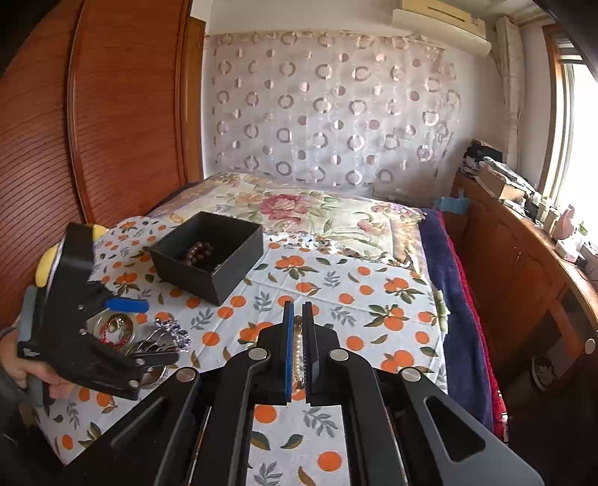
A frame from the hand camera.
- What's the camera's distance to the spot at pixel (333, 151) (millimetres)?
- 1885 mm
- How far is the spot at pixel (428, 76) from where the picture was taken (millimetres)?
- 1250 mm
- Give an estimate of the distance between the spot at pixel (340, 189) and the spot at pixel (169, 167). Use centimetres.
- 147.9 cm
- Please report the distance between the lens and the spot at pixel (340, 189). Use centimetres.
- 206.1 cm
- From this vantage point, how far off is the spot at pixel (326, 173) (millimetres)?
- 2012 mm
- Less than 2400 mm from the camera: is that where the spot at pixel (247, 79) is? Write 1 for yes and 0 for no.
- 1
